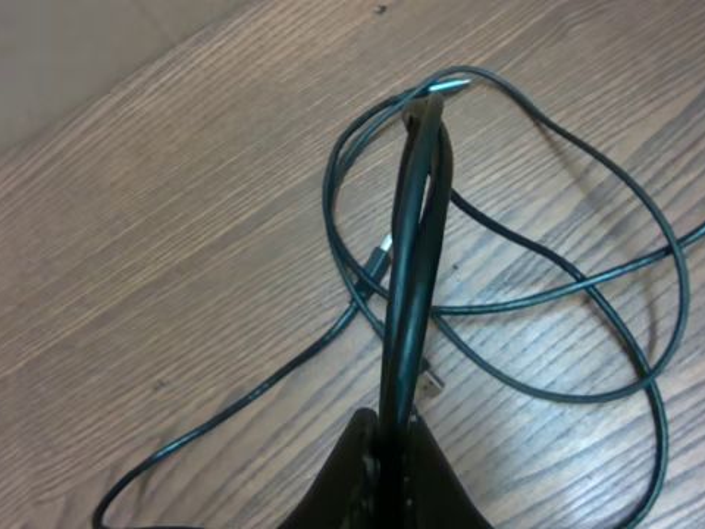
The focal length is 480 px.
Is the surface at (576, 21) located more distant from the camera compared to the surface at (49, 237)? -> no
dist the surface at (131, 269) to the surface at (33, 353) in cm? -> 8.2
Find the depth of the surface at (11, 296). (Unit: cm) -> 34.3
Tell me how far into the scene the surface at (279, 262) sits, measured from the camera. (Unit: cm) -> 30.1
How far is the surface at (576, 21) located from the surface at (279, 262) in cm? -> 24.9
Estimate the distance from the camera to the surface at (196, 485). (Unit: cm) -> 27.3
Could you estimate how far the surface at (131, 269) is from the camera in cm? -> 32.5
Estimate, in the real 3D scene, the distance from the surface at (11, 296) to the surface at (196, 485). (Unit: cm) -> 19.0
